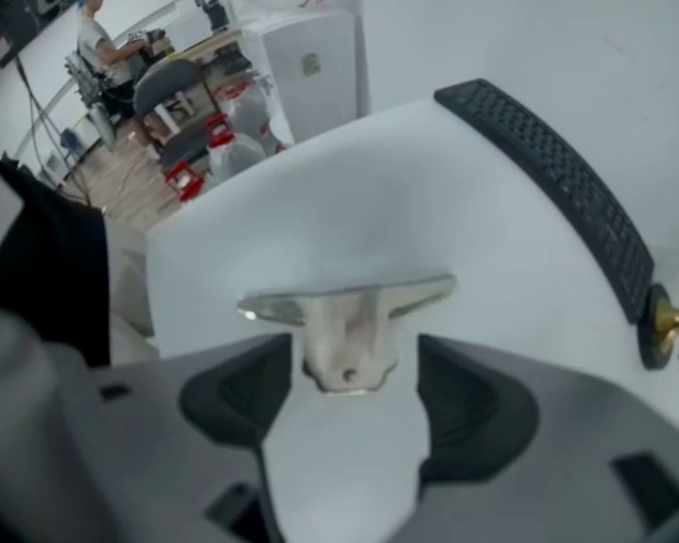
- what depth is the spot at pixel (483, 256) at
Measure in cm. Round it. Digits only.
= 17
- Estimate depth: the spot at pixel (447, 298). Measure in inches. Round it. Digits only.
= 6
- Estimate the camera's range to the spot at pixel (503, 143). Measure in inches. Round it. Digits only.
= 7
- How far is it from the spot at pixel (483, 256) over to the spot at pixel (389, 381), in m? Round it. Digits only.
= 0.14
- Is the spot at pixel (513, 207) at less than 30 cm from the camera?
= yes
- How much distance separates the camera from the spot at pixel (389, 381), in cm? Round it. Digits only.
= 15
